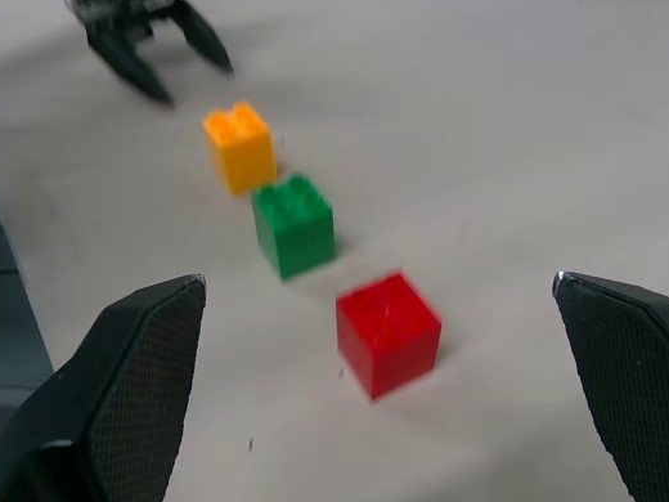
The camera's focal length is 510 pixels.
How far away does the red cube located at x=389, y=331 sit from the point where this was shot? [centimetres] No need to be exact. about 19 centimetres
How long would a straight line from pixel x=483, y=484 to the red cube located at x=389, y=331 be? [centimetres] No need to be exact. about 6 centimetres
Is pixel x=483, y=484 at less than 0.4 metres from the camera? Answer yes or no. yes
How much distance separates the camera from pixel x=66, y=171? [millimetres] about 321 millimetres
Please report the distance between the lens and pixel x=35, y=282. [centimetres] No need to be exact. about 26 centimetres
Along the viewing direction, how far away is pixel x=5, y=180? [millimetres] about 317 millimetres
